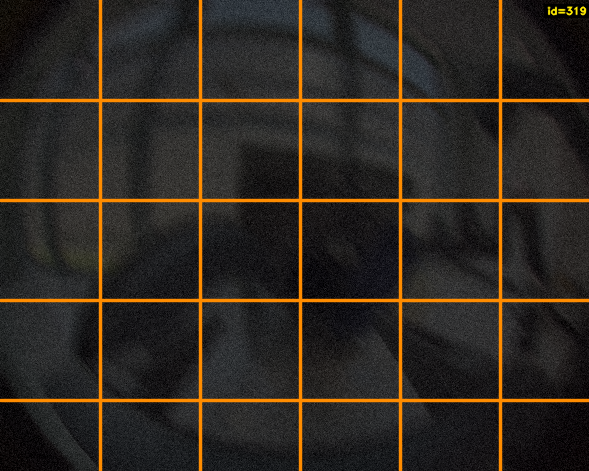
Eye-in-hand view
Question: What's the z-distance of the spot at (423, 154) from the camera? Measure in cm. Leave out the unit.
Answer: 137.6

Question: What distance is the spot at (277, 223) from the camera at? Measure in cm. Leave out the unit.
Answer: 40.4

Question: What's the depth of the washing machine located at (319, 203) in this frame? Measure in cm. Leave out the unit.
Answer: 40.8

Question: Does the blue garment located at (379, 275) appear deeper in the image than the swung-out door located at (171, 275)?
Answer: yes

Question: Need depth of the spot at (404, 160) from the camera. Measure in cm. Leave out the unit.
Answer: 133.1

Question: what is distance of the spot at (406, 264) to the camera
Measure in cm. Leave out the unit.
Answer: 32.9

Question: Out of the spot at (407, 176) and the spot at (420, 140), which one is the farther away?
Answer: spot at (420, 140)

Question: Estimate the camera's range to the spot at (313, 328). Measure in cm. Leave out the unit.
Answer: 55.1

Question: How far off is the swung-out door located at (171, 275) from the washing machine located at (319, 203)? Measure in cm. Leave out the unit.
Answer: 35.9

